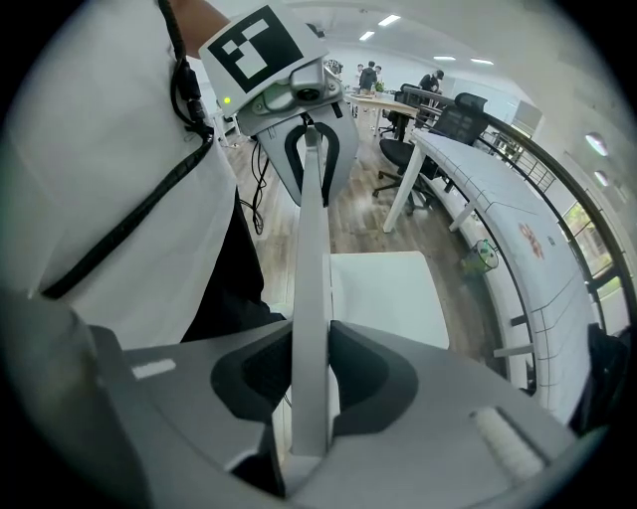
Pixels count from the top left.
Query: Is it more than 800 mm from the camera to point (x=447, y=225)?
Result: Yes.
Query: Of the two, point (x=300, y=337) and point (x=419, y=216), which one is farther back?
Result: point (x=419, y=216)
Query: From where this photo was taken, how far away is point (x=375, y=190) (millimeters)? Leave out the unit.
Result: 1357
Query: How much distance separates the camera from point (x=449, y=222) (millimeters)? Leave out the unit.
Result: 1215
Query: How distant is point (x=300, y=337) from point (x=449, y=222) (millimeters)? Leave out the unit.
Result: 1769
Query: depth from camera for point (x=448, y=300)
Answer in millimeters. Leave out the unit.
Result: 848
